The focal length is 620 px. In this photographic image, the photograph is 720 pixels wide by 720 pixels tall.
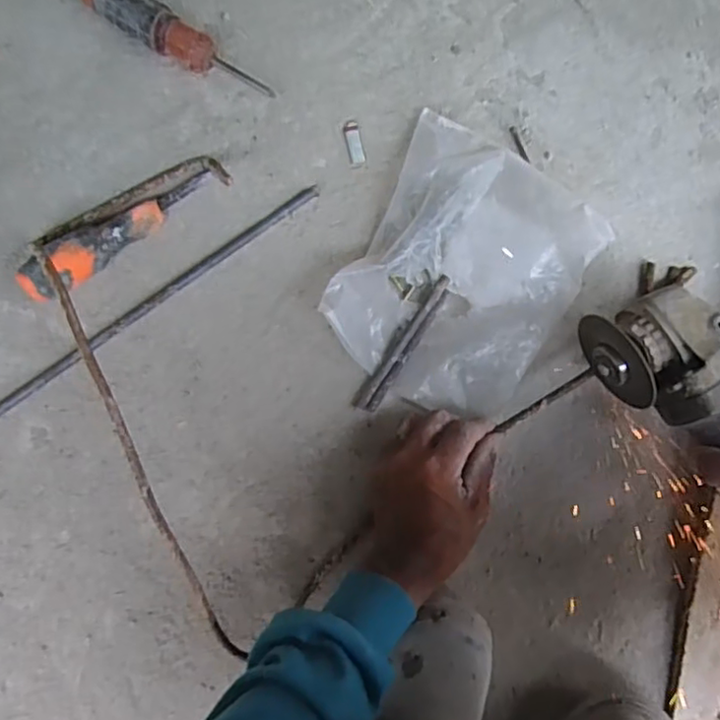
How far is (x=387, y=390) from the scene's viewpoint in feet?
1.586

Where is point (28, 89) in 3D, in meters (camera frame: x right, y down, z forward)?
(-0.255, -0.207, 0.495)

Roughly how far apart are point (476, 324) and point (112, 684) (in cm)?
38.9

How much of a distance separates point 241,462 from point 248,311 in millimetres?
117

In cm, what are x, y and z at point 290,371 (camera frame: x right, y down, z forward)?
(-5.4, 1.0, 48.6)

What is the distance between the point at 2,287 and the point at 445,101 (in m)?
0.371

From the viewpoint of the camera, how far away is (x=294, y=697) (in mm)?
343

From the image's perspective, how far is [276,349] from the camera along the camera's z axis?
1.594 ft

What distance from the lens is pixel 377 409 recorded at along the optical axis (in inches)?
19.02

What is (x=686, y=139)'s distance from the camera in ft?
1.624

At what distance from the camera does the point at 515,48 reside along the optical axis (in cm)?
49.9

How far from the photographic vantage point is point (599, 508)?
47.9 centimetres

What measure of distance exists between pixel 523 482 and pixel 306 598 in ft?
0.618

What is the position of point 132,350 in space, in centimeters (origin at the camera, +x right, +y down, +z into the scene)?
(-17.3, -0.7, 48.1)

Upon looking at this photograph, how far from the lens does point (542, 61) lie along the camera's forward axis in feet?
1.634

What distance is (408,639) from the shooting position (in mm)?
426

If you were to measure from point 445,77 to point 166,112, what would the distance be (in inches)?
8.61

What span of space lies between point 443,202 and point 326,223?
94 millimetres
